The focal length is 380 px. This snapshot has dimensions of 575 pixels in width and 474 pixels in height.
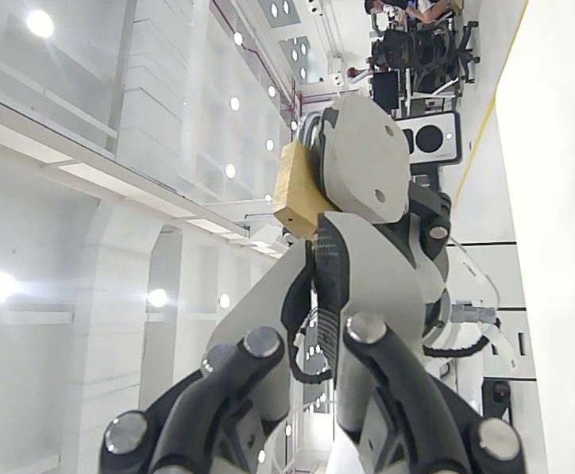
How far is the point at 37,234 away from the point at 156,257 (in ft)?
4.726

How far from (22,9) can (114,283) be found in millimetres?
2598

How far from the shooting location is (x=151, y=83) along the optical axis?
4070 mm

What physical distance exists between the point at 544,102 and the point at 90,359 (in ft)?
12.639

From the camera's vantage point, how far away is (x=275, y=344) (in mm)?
98

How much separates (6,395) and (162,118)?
9.874 ft

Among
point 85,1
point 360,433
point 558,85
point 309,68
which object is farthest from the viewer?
point 309,68

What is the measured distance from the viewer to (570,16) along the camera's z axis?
0.367m

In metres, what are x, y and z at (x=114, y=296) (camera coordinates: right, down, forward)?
(-1.703, 0.573, 3.758)

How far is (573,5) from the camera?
0.360 meters

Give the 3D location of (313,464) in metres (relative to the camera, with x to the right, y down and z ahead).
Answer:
(0.467, 3.997, 6.657)

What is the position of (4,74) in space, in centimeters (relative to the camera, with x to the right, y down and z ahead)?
(-232.5, -134.5, 303.0)

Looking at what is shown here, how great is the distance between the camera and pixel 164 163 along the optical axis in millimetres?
4204

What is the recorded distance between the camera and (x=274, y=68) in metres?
7.169

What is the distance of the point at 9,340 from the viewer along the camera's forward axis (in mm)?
3046

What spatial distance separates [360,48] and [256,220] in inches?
141.83

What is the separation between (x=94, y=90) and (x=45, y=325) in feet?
8.082

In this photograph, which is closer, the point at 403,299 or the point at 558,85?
the point at 403,299

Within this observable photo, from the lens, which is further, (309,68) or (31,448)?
(309,68)

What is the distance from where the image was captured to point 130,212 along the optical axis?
3.864 metres

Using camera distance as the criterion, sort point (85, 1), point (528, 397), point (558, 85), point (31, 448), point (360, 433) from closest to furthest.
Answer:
1. point (360, 433)
2. point (558, 85)
3. point (528, 397)
4. point (31, 448)
5. point (85, 1)

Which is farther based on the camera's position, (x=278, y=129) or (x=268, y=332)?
(x=278, y=129)

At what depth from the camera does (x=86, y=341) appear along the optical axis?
11.190 feet
